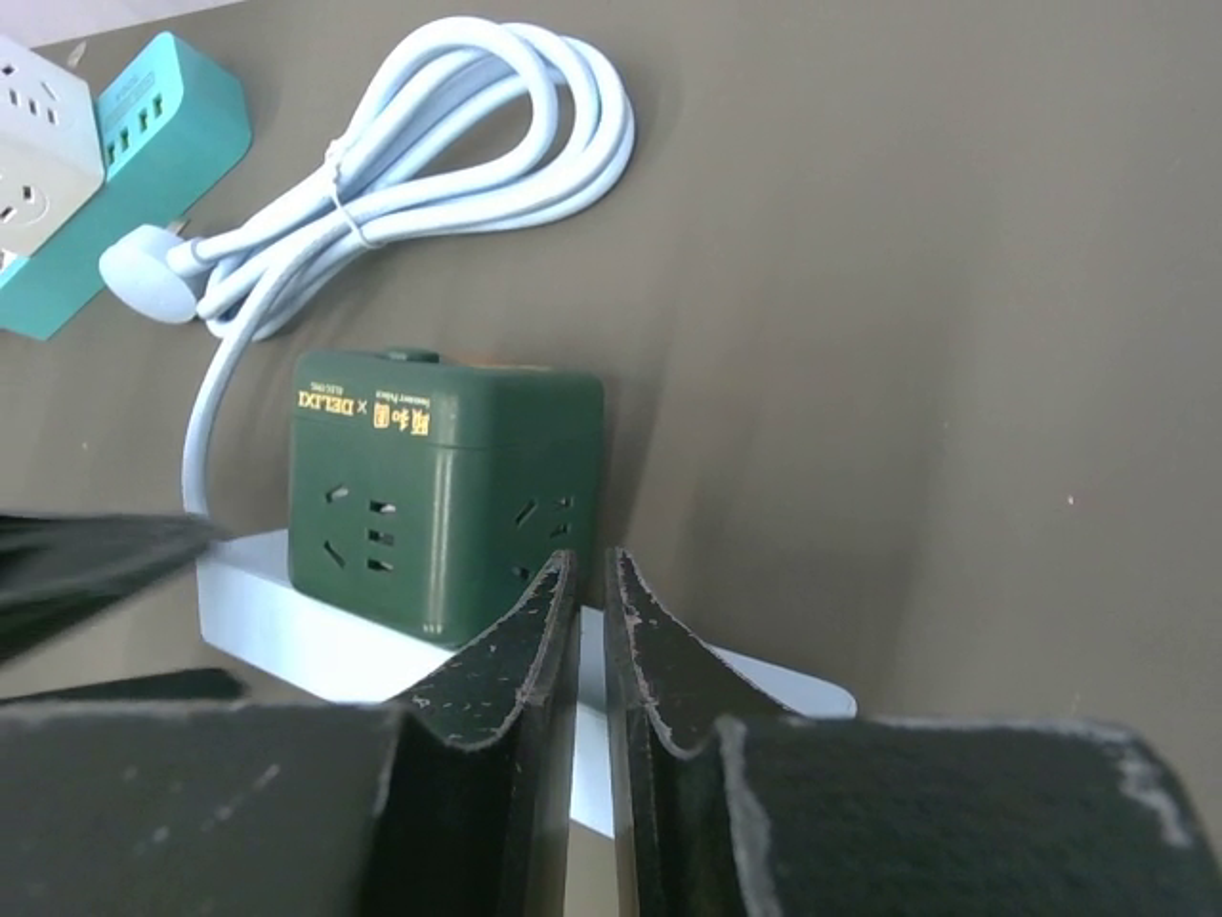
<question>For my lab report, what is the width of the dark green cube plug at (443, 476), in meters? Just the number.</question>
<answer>0.070</answer>
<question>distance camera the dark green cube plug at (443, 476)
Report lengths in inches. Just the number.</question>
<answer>5.8</answer>
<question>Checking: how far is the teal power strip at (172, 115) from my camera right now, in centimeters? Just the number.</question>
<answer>28.4</answer>
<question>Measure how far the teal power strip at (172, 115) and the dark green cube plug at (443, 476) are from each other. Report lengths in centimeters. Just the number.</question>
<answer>23.6</answer>
